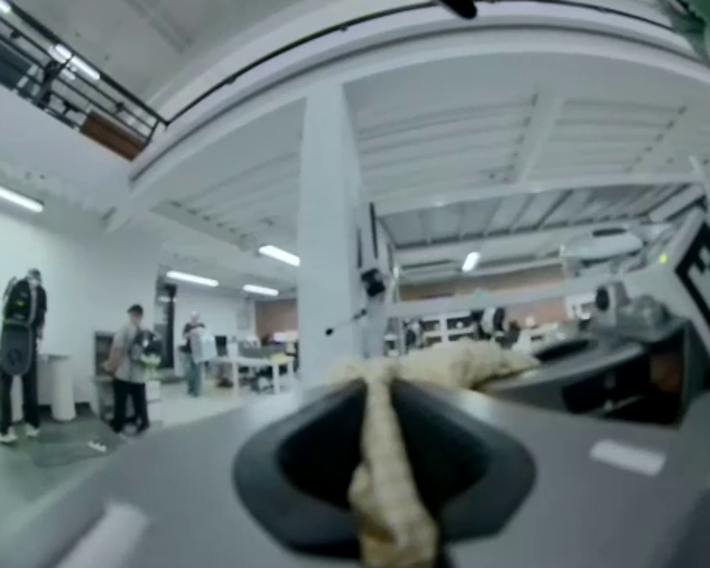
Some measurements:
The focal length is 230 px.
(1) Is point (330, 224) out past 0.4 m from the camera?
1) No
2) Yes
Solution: 2
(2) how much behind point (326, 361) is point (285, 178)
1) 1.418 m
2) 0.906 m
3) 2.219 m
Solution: 1
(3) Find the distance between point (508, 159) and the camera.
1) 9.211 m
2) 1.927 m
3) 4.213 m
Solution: 2
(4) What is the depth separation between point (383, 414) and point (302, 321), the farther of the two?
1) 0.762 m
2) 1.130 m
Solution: 1
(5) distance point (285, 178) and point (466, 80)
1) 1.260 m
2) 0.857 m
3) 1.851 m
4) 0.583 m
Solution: 3
